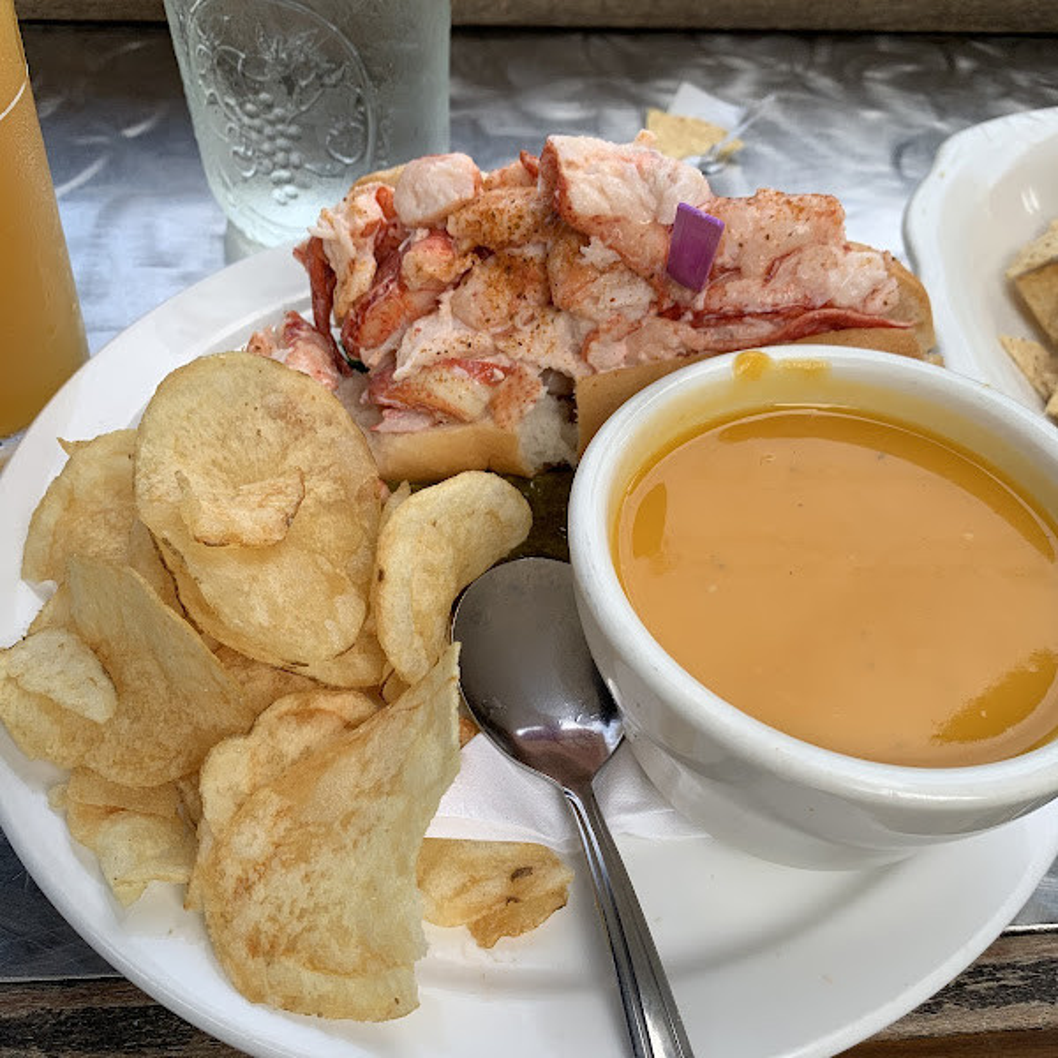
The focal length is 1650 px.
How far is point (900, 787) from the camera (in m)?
0.295
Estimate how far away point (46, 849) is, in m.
0.331
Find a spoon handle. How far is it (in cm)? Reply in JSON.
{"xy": [626, 935], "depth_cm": 32.7}
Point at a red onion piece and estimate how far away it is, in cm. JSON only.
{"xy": [692, 245], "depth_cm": 38.0}
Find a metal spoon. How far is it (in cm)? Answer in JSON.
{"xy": [568, 750], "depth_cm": 35.6}
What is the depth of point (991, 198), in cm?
49.9
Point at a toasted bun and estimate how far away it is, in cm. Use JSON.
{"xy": [593, 409], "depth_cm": 40.8}
